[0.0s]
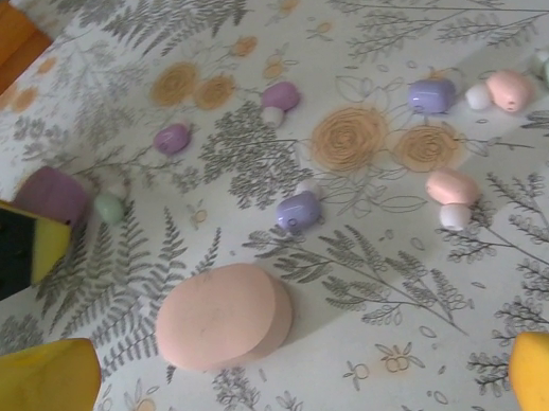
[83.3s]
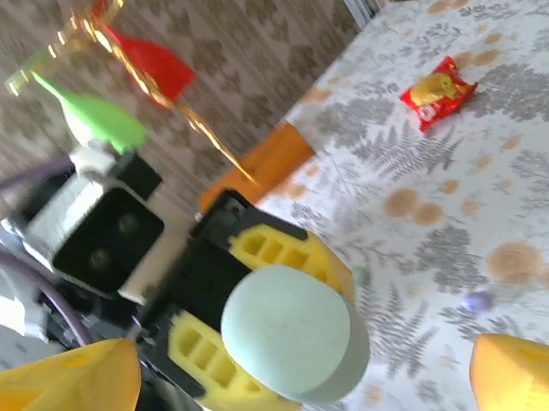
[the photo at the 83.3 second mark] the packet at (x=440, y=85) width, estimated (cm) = 7
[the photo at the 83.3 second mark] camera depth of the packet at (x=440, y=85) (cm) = 53
